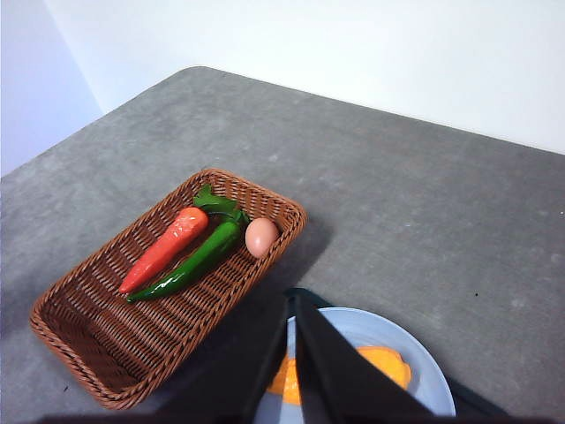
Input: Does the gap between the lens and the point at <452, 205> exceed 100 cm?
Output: Nope
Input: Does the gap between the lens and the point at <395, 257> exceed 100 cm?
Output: Nope
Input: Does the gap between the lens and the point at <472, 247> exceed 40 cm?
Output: Yep
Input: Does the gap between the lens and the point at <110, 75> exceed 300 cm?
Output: Nope
